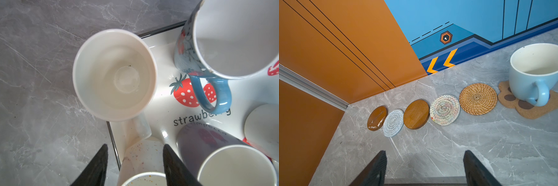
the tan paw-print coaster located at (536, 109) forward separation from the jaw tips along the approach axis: 0.15 m.
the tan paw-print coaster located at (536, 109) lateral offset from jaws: 0.26 m right.
